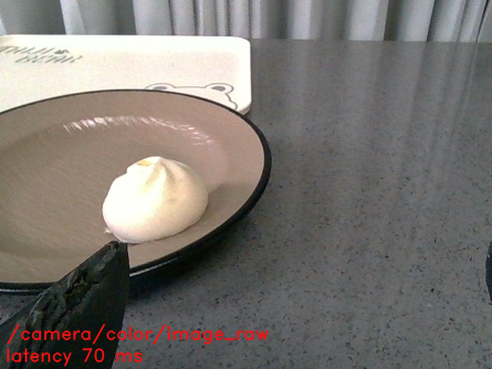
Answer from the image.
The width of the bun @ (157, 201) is 6.0 centimetres.
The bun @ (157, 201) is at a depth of 23.0 centimetres.
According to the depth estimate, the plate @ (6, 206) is 28.3 centimetres from the camera.
